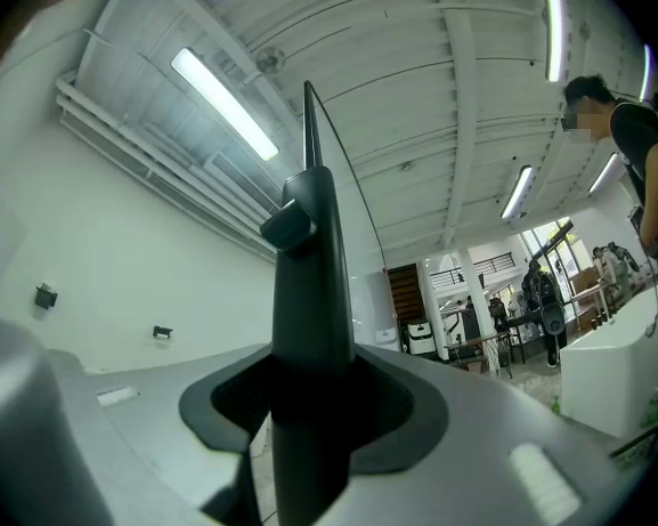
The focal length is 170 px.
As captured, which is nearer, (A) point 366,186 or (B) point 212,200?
(B) point 212,200

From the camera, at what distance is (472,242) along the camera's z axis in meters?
3.196

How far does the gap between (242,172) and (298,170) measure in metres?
0.630

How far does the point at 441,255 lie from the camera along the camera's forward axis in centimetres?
349.0

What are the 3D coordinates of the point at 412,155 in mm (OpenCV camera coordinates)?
(977, -1225, 1705)

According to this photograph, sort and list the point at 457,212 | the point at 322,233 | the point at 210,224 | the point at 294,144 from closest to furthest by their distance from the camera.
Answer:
1. the point at 322,233
2. the point at 294,144
3. the point at 210,224
4. the point at 457,212

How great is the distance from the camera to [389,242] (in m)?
3.398

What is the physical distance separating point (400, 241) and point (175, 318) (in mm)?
3757

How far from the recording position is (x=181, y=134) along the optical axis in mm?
1098

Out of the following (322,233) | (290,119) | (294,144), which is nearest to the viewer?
(322,233)

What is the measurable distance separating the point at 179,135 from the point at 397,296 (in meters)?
5.400

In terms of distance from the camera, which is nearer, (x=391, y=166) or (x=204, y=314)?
(x=204, y=314)

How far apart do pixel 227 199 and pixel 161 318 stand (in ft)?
4.822

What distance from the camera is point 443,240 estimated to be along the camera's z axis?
10.963 ft

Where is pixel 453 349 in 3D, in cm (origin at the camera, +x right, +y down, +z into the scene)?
(250.4, 171.4, 285.3)

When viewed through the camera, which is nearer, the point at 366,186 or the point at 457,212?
the point at 366,186

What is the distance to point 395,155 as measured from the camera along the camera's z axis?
171.1cm

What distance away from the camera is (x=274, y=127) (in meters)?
1.313

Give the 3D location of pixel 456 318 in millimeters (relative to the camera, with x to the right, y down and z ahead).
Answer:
(2762, 1192, 3188)

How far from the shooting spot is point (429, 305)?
12.429 feet

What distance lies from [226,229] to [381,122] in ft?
7.598

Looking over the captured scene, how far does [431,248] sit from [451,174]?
197.1 centimetres

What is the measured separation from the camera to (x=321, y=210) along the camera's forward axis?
0.100 m
